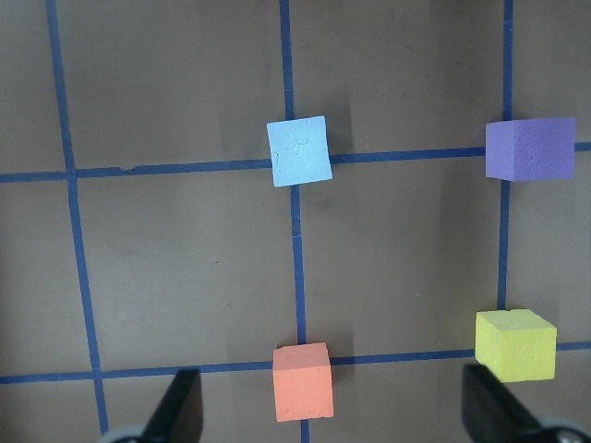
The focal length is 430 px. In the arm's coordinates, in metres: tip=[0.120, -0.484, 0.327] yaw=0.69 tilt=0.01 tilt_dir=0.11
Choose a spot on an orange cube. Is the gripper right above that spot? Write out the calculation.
Orange cube: at (302, 378)
Where the gripper would land: (305, 243)
Gap right in the picture ≈ -0.007 m
Gap up in the picture ≈ -0.138 m
Picture right, in the arm's axes = (cos(yaw), sin(yaw)) = (cos(0.69), sin(0.69)) = (0.771, 0.637)
Picture up, in the arm's axes = (-sin(yaw), cos(yaw)) = (-0.637, 0.771)
Move = gap right × picture right + gap up × picture up = -0.007 × (0.771, 0.637) + (-0.138) × (-0.637, 0.771) = (0.083, -0.111) m
Target = tip + move = (0.120, -0.484) + (0.083, -0.111) = (0.203, -0.595) m
Length of the move = √(0.083² + (-0.111)²) = 0.139 m
Lined up (within 0.02 m)? 0.139 ≥ 0.02, so no
